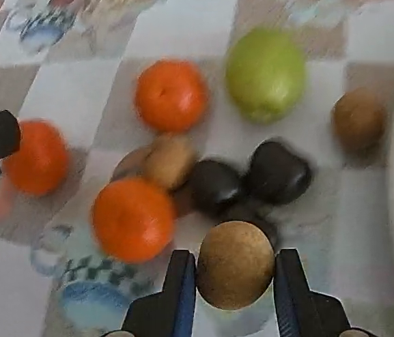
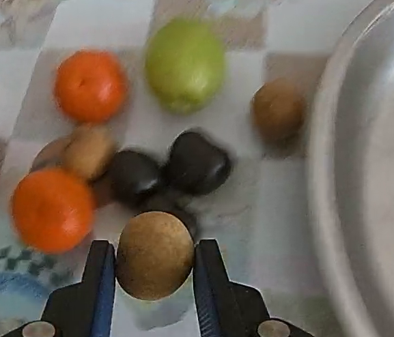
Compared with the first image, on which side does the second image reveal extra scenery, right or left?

right

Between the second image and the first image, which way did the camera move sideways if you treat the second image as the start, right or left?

left

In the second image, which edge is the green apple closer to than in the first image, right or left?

left

